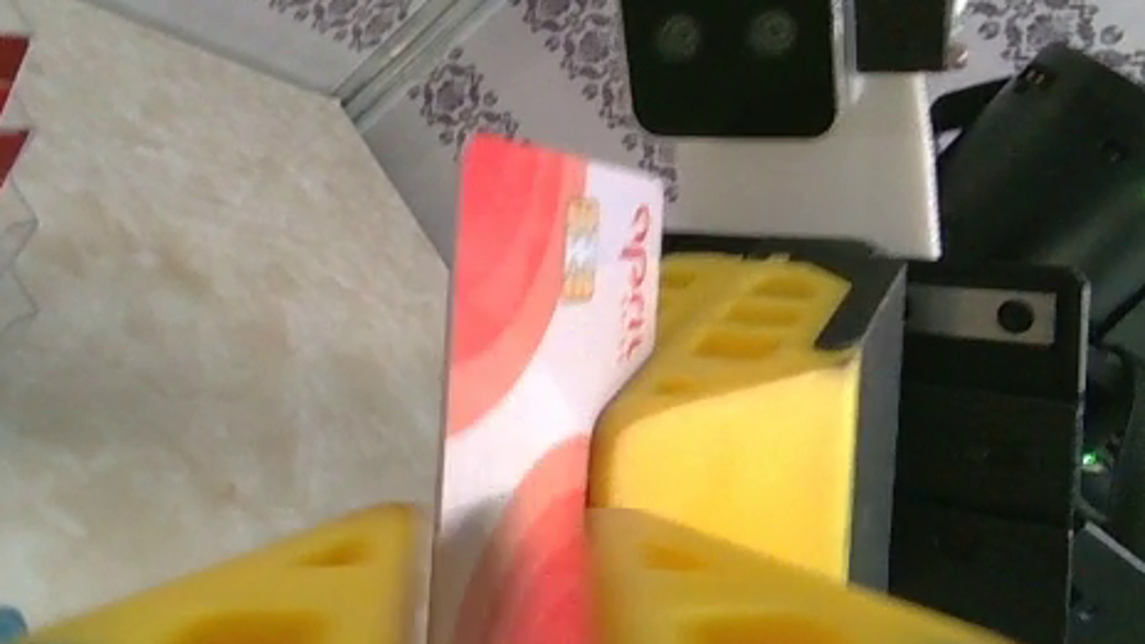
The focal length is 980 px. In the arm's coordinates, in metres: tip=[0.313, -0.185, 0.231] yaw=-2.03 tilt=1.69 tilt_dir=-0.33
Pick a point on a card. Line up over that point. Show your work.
Card: pixel (539, 341)
Spot straight below the gripper: (467, 584)
Gap right in the picture ≈ -0.011 m, after correcting for the viewing angle (in raw pixels, the point is right of the landing spot)
Gap up in the picture ≈ 0.011 m
Picture right, in the arm's axes = (cos(yaw), sin(yaw)) = (cos(-2.03), sin(-2.03)) = (-0.443, -0.896)
Picture up, in the arm's axes = (-sin(yaw), cos(yaw)) = (0.896, -0.443)
Move = gap right × picture right + gap up × picture up = -0.011 × (-0.443, -0.896) + 0.011 × (0.896, -0.443) = (0.015, 0.005) m
New position = tip + move = (0.313, -0.185) + (0.015, 0.005) = (0.328, -0.180) m
Length of the move = √(0.015² + 0.005²) = 0.016 m
Already lined up (within 0.02 m)? 0.016 < 0.02, so yes
